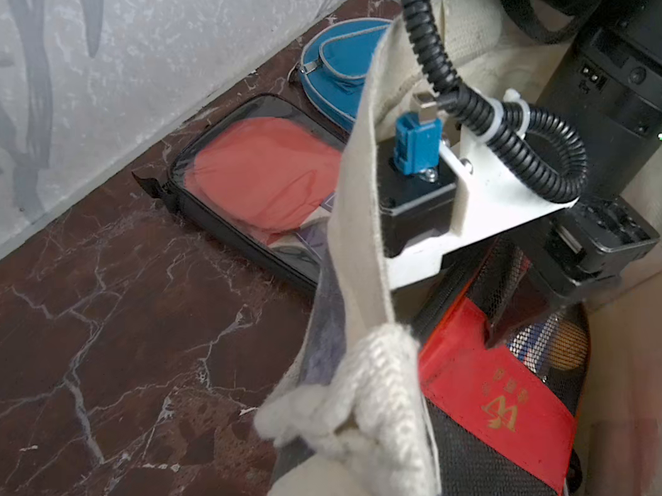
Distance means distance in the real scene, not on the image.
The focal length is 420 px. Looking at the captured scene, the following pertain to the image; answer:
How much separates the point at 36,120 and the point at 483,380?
48.4 centimetres

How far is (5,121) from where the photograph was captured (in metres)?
0.471

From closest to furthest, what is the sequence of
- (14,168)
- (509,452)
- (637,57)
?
(637,57) → (509,452) → (14,168)

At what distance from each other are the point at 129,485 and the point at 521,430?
12.17 inches

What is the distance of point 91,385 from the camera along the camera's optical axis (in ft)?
1.343

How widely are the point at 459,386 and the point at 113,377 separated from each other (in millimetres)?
321

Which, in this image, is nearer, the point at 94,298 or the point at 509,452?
the point at 509,452

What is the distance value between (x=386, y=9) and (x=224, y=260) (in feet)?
1.616

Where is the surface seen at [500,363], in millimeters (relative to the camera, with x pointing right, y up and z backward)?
(97, -62, -223)

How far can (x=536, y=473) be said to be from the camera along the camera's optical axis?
0.206m

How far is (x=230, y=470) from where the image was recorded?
36.2cm

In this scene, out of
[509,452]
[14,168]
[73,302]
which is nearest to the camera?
[509,452]

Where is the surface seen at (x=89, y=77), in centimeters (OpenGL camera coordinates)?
(-23.5, 16.0, -51.0)

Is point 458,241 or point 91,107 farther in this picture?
point 91,107

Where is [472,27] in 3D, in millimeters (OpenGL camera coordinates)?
(57, 82, -166)

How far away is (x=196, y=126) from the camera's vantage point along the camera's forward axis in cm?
57.9

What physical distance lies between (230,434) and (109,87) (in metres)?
0.372

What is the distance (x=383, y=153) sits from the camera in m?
0.155

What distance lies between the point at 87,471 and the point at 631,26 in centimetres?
44.7

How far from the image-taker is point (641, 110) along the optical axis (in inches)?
5.78

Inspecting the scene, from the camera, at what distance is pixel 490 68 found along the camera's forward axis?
175 millimetres

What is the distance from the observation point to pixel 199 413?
388mm
